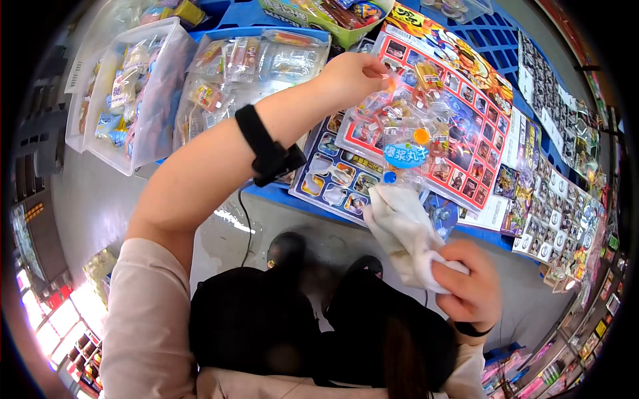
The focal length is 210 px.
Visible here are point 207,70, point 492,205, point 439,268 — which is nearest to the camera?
point 439,268

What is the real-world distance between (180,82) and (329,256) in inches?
22.88

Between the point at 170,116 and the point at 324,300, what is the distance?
0.657 metres

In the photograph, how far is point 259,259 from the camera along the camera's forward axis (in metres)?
0.586

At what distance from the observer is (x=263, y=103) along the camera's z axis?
0.552ft

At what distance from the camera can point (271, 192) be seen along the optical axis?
0.384 m

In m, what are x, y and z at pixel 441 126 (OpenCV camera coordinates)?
(0.207, -0.137, 0.287)

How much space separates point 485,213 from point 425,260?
399mm

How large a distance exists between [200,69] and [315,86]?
10.26 inches

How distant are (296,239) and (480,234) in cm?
48.9

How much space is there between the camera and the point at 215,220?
550mm

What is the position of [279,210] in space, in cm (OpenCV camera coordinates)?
(-11.0, 1.0, 54.4)

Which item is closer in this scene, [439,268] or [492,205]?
[439,268]

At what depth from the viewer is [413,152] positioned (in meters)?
0.274

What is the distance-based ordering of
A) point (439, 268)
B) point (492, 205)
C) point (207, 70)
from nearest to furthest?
point (439, 268) → point (207, 70) → point (492, 205)

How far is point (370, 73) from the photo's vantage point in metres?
0.239

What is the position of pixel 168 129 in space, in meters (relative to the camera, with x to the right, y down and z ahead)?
(-0.307, -0.155, 0.308)

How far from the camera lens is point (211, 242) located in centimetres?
57.3

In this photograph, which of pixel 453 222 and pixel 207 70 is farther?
pixel 453 222

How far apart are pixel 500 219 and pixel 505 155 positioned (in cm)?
16.7

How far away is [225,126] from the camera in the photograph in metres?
0.159

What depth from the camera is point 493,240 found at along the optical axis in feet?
1.330
